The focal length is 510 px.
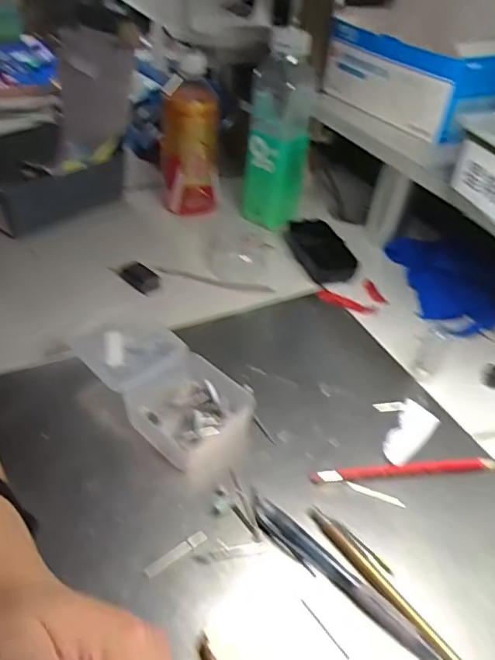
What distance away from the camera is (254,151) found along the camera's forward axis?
1.905 feet

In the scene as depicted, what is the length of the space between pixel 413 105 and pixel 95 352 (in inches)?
16.38

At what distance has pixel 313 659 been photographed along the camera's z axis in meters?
0.293

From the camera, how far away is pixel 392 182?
23.13 inches

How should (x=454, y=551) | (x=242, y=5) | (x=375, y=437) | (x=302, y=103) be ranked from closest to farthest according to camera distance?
(x=454, y=551) → (x=375, y=437) → (x=302, y=103) → (x=242, y=5)

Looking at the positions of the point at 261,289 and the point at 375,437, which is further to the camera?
the point at 261,289

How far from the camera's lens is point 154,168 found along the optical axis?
0.730 meters

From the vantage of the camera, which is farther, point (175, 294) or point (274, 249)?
point (274, 249)

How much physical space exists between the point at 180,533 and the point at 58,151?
0.480 m

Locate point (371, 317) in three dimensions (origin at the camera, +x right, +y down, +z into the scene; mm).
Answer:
(129, -13, 533)

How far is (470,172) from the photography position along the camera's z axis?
1.294 ft

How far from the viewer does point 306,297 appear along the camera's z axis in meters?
0.548

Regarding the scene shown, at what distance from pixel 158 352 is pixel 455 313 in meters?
0.320

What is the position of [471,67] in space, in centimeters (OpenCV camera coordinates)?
(21.7, -25.4, 49.7)

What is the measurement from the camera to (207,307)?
51.3 centimetres

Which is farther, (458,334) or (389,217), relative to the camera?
(389,217)

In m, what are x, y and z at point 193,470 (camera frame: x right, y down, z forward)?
(-0.039, 0.101, 0.372)

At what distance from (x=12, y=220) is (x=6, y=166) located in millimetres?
68

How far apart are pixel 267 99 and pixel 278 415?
379 millimetres

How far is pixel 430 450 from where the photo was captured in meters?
0.398

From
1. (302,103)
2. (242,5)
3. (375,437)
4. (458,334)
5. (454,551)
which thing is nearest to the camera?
(454,551)

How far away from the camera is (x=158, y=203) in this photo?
0.653 m

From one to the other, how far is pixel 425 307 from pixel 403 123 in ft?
0.651
